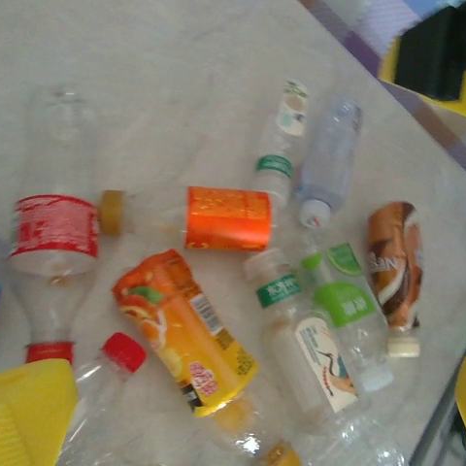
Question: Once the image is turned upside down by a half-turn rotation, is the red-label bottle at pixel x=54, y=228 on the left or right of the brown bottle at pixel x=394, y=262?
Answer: Right

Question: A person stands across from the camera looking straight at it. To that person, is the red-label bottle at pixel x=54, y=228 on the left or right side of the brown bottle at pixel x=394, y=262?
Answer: Right

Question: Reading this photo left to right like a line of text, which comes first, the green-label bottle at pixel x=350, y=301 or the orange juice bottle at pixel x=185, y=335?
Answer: The orange juice bottle

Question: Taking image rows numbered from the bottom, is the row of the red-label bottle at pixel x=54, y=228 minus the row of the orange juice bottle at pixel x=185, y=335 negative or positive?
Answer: Positive

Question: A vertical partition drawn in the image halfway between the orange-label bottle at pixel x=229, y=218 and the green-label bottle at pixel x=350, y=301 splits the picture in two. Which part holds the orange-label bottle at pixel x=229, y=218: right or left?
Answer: Left

